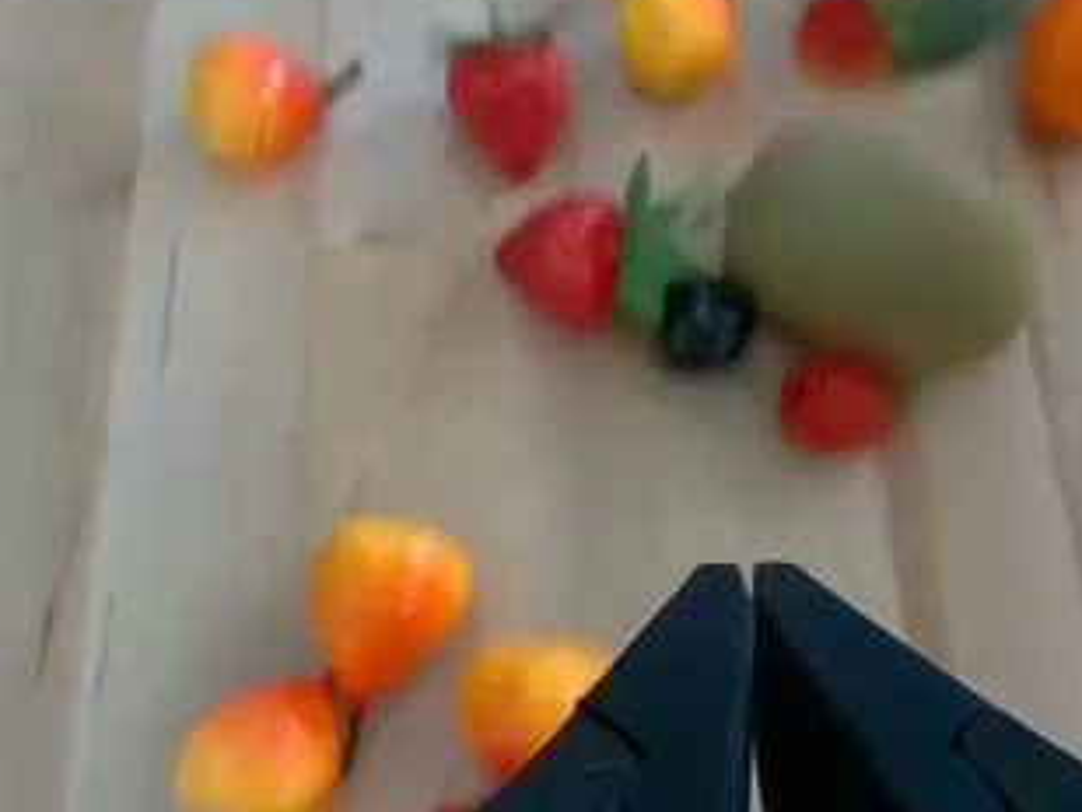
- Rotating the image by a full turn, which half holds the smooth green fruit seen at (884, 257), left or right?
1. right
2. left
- 1
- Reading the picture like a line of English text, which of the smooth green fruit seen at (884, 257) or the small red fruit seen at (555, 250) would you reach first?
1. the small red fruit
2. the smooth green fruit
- 1
